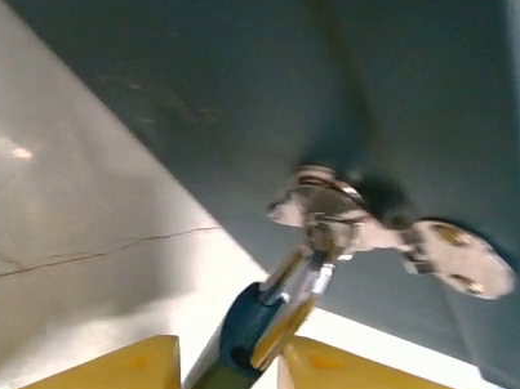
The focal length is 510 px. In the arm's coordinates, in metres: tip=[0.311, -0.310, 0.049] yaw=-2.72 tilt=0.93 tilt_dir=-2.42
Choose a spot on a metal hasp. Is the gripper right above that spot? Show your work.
Metal hasp: at (329, 217)
Spot straight below the gripper: (229, 364)
Offset right in the image ~ 0.002 m
Offset up in the image ~ 0.031 m
Image right, in the arm's axes = (cos(yaw), sin(yaw)) = (cos(-2.72), sin(-2.72)) = (-0.912, -0.409)
Image up, in the arm's axes = (-sin(yaw), cos(yaw)) = (0.409, -0.912)
Move = offset right * image right + offset up * image up = 0.002 * (-0.912, -0.409) + 0.031 * (0.409, -0.912) = (0.011, -0.029) m
New position = tip + move = (0.311, -0.310) + (0.011, -0.029) = (0.322, -0.339) m
Distance to move = sqrt(0.011**2 + (-0.029)**2) = 0.031 m
Lined up (within 0.02 m)? 0.031 >= 0.02, so no
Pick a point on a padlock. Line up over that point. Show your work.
Padlock: at (222, 365)
Spot straight below the gripper: (229, 364)
Offset right in the image ~ -0.005 m
Offset up in the image ~ 0.003 m
Image right, in the arm's axes = (cos(yaw), sin(yaw)) = (cos(-2.72), sin(-2.72)) = (-0.912, -0.409)
Image up, in the arm's axes = (-sin(yaw), cos(yaw)) = (0.409, -0.912)
Move = offset right * image right + offset up * image up = -0.005 * (-0.912, -0.409) + 0.003 * (0.409, -0.912) = (0.006, -0.001) m
New position = tip + move = (0.311, -0.310) + (0.006, -0.001) = (0.317, -0.311) m
Distance to move = sqrt(0.006**2 + (-0.001)**2) = 0.006 m
Lined up before moving (within 0.02 m)? 0.006 < 0.02, so yes
